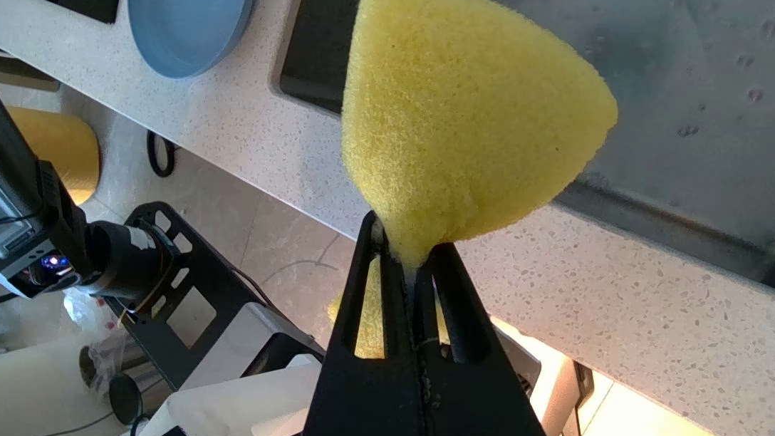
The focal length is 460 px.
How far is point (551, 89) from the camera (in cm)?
9.0
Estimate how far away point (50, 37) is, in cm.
70.1
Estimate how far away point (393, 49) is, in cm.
8.8
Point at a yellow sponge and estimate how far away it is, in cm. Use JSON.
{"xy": [481, 105], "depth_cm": 8.9}
